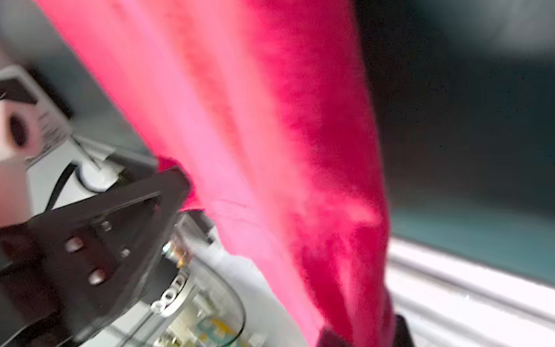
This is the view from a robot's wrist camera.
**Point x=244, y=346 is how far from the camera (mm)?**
770

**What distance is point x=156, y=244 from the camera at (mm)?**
266

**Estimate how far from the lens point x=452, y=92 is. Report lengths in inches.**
3.6

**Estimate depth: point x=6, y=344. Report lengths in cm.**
24.5

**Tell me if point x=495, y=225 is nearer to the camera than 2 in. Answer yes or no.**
no

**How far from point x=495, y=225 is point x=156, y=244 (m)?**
0.197

